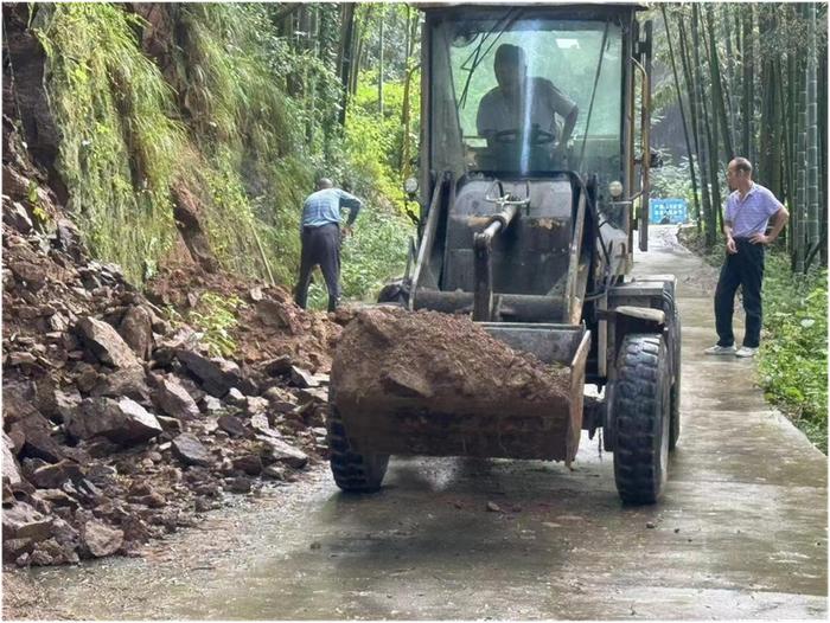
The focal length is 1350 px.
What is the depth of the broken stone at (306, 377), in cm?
970.3
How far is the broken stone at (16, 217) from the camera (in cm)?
925.0
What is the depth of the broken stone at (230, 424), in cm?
833.6
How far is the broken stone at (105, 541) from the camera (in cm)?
614.1
